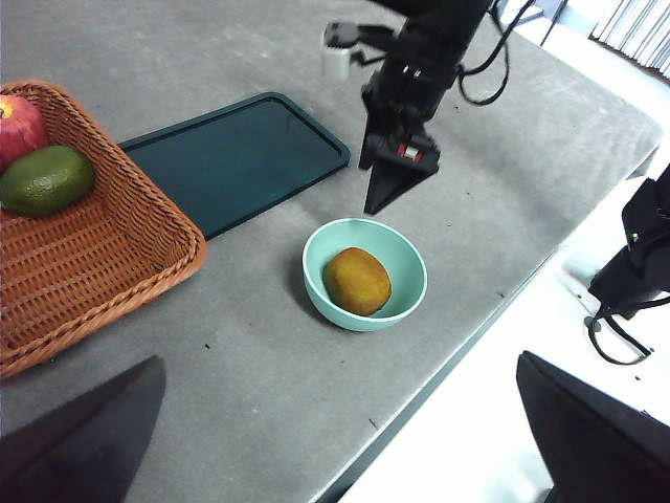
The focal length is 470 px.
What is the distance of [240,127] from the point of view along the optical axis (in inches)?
23.92

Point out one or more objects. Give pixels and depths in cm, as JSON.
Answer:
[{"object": "yellow-brown fruit", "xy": [357, 281], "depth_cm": 44.9}, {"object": "plate", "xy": [236, 160], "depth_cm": 56.8}]

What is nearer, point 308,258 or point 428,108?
point 428,108

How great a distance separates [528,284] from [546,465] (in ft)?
1.568

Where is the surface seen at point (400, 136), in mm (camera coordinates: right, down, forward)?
(51, -104, 428)

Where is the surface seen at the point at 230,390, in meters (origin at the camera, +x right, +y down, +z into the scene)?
(-0.094, 0.116, 0.399)

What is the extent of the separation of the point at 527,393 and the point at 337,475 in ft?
0.993

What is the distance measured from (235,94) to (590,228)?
1.692 ft

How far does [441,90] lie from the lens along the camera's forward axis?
416 millimetres

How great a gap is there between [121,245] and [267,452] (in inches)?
9.21

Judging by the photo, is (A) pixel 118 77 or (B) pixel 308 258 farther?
(A) pixel 118 77

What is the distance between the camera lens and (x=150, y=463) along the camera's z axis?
35.2 cm

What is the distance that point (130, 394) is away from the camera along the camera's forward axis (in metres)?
0.104

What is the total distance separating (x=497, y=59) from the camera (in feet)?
2.953

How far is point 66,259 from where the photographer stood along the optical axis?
429mm

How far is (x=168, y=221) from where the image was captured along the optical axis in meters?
0.421

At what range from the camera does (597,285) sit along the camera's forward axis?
0.555 m

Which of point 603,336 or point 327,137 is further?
point 327,137
